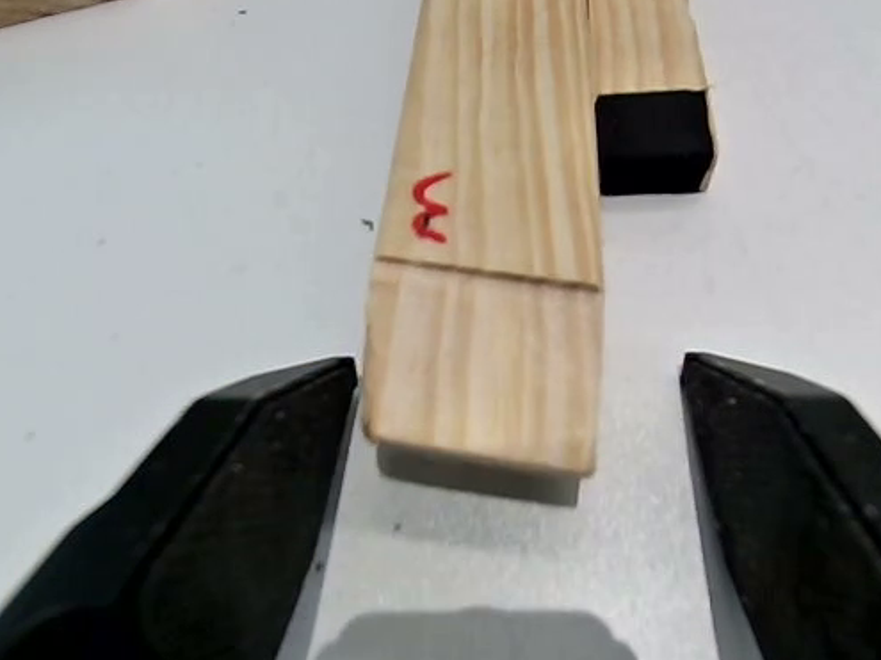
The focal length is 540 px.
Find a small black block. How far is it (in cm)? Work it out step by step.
Pixel: (655, 143)
Edges: (652, 94), (659, 193)
Size in the image = √((659 − 652)² + (193 − 94)²) = 99 px
Actual size ≈ 2.0 cm
Depth = focal length × actual size / size in the image = 540 × 2.0 / 99 = 10.9 cm
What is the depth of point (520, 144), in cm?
10.0
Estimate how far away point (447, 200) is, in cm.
9.6
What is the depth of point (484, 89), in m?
0.105
